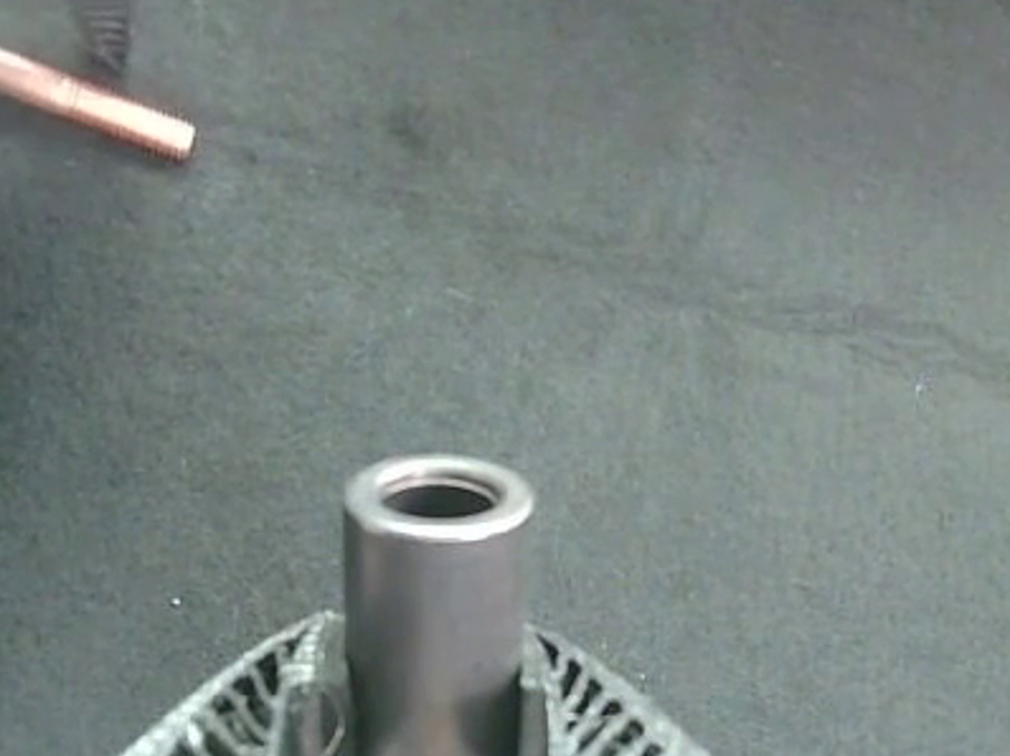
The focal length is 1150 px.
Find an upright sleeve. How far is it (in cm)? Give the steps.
Pixel: (437, 594)
Edge pixels: (346, 640), (523, 650)
Apparent size = sqrt((523 - 346)^2 + (650 - 640)^2) = 177 px
Actual size ≈ 1.9 cm
Depth = focal length * actual size / apparent size = 1150 * 1.9 / 177 = 12.3 cm
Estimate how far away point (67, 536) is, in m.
0.24
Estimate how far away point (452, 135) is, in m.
0.30
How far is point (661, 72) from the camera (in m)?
0.33
